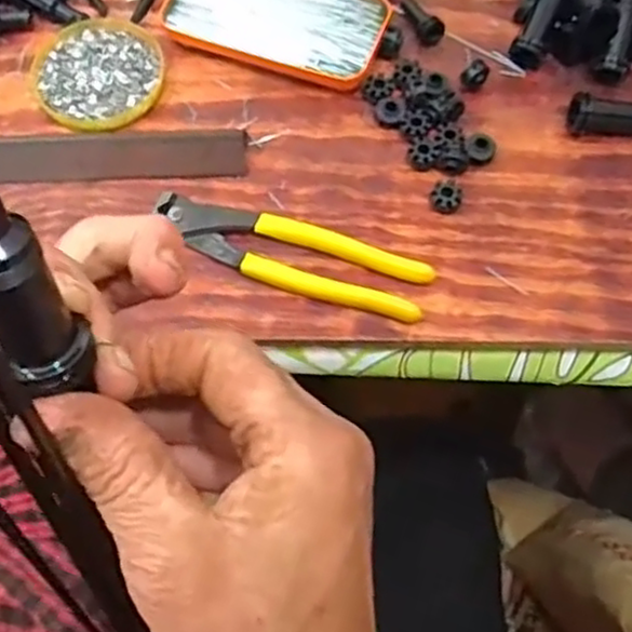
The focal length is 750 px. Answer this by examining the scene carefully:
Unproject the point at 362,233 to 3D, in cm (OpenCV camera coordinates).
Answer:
(2.8, -5.0, 45.7)

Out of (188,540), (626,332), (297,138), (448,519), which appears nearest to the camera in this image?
(188,540)

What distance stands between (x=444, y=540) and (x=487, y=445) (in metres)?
0.623

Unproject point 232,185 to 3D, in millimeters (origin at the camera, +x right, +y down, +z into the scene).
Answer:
(-52, -82, 469)

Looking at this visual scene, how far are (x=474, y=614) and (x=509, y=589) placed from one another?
0.487 meters

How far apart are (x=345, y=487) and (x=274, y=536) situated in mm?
22

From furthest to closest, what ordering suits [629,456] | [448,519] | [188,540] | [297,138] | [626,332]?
[629,456] → [448,519] → [297,138] → [626,332] → [188,540]

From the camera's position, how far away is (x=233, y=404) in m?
0.208

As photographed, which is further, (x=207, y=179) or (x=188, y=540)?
(x=207, y=179)

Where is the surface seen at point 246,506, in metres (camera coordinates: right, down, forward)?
(-0.018, 0.051, 0.201)

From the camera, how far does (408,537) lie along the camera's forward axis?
597 millimetres

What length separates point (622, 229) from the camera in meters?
0.455

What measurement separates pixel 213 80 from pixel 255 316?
173 mm

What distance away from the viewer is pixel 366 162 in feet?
1.562

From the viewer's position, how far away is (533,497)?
107.6 centimetres

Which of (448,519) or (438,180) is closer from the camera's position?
(438,180)

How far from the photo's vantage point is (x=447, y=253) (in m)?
0.450

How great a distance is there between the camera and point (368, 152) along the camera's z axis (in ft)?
1.571

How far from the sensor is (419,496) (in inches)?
24.76

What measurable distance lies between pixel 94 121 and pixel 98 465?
1.114 feet

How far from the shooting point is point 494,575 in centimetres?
58.2

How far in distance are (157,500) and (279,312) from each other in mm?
242

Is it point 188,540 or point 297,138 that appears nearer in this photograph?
point 188,540
